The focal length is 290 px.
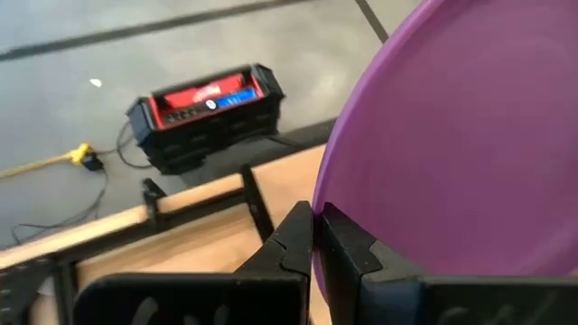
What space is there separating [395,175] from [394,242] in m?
0.033

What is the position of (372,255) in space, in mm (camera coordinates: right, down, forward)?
(18, 21, 66)

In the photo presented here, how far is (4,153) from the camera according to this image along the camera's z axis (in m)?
1.237

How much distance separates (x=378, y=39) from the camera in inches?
68.13

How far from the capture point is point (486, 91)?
111mm

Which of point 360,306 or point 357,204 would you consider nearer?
point 360,306

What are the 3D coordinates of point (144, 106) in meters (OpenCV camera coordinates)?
(-0.477, -0.192, 0.942)

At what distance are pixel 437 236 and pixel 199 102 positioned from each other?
0.957m

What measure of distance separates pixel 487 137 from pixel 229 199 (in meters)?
0.343

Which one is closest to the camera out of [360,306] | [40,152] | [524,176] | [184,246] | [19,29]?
[360,306]

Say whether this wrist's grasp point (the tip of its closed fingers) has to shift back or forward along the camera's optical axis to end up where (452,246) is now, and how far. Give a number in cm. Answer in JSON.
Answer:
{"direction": "forward", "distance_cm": 3.2}

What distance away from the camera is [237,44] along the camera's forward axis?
159.7cm

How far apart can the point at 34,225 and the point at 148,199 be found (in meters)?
1.148

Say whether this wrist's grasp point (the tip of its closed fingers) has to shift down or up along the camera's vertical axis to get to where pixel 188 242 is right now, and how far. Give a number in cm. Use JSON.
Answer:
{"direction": "down", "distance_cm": 8.6}

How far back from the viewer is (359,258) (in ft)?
0.213

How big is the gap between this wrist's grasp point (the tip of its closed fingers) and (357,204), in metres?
0.017

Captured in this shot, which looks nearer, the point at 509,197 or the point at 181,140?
the point at 509,197

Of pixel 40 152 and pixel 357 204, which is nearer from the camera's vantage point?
pixel 357 204

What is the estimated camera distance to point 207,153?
3.739 ft

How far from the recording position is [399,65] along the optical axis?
0.319 ft

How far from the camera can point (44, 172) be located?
1.225 meters

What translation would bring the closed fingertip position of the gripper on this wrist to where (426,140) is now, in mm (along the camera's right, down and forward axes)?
(44, -29, 7)

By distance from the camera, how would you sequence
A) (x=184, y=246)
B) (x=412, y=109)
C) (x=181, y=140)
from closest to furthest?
(x=412, y=109), (x=184, y=246), (x=181, y=140)

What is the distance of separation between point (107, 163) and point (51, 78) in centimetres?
55.0

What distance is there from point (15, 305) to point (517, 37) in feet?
1.632

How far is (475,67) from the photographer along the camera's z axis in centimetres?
10.6

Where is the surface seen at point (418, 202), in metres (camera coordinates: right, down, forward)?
(0.056, 0.016, 0.127)
